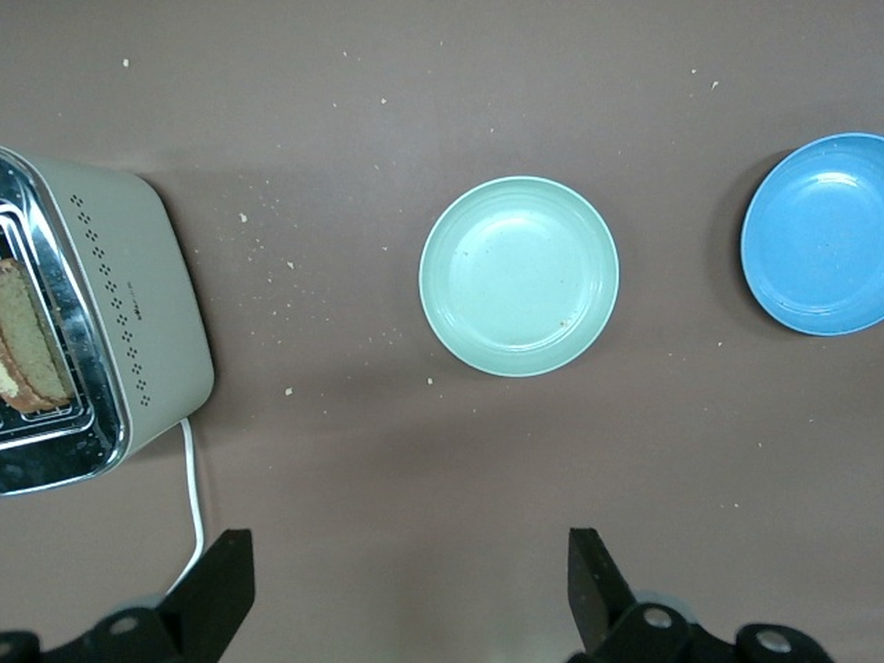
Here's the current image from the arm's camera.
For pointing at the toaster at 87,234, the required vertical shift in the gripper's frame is up.
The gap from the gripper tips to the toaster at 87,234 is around 371 mm.
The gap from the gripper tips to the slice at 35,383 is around 325 mm.
